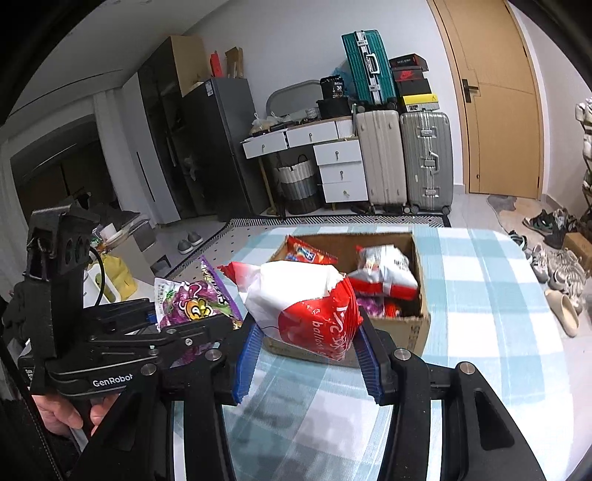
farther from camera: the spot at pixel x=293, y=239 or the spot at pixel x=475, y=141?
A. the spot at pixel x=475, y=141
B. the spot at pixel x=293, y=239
A
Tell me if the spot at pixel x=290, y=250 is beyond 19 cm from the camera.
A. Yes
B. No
A
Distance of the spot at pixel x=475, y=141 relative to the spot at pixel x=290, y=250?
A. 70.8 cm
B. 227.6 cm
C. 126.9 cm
B
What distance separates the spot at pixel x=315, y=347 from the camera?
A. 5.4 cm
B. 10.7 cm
B
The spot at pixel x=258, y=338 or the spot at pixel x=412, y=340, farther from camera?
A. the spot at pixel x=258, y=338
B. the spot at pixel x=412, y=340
B
